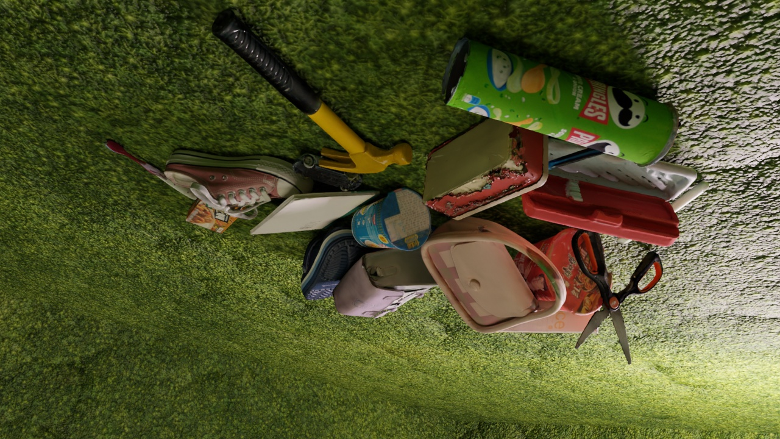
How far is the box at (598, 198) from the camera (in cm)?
70.6
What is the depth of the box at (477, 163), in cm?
69.6
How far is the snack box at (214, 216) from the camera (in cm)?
104.8
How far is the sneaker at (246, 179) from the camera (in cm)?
87.5
